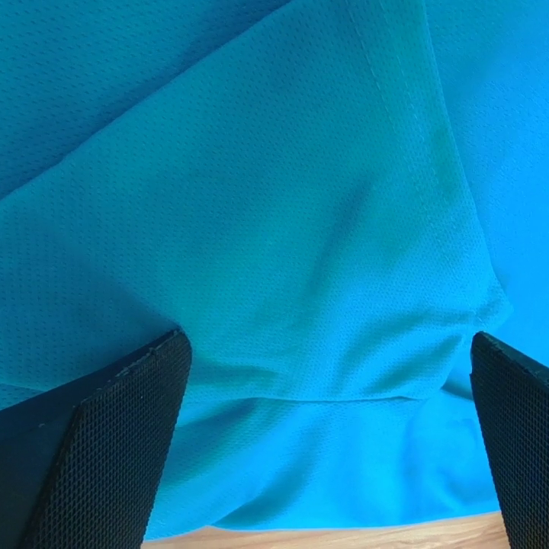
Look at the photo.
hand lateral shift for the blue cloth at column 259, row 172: Left 1.8 cm.
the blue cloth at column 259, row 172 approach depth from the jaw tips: 2.3 cm.
